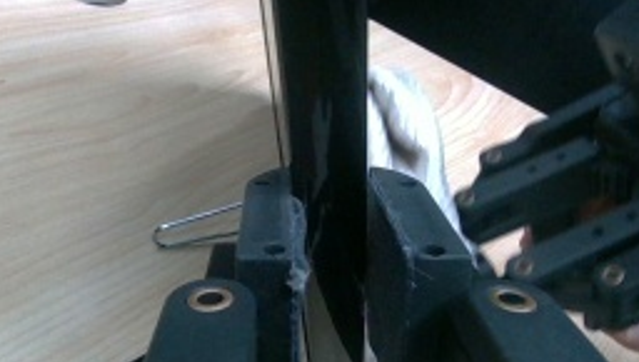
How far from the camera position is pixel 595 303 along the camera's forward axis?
0.515 feet

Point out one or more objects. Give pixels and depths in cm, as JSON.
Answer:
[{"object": "small metal paper clip", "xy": [193, 228], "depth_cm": 29.0}]

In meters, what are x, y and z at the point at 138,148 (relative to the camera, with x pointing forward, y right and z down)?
(0.330, -0.113, -0.020)

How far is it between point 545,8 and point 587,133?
1.148 m

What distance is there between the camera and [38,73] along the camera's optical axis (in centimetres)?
36.4

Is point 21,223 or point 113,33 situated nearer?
point 21,223

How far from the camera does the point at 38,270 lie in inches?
9.50

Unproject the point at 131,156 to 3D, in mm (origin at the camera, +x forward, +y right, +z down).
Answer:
(323, -115, -15)

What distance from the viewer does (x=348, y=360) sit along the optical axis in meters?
0.096

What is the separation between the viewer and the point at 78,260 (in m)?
0.252

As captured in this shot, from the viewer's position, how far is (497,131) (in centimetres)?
47.4

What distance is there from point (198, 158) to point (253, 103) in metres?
0.086

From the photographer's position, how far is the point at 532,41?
1.248 metres

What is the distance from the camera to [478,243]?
7.59 inches

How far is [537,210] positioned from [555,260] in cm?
3.4

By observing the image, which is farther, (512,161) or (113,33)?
(113,33)

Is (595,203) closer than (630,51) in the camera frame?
No
